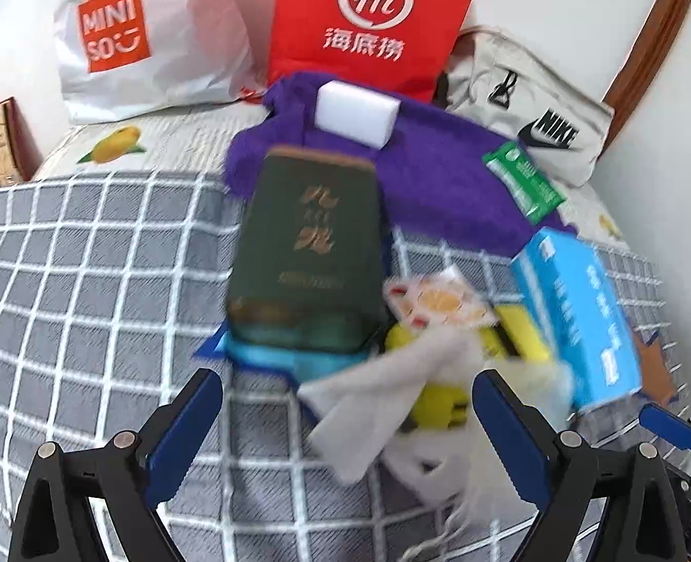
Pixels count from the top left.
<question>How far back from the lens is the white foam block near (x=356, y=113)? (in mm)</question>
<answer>292 mm</answer>
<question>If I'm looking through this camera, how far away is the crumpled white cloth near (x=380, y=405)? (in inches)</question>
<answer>5.2 in</answer>
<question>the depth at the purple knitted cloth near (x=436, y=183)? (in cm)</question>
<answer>31.3 cm</answer>
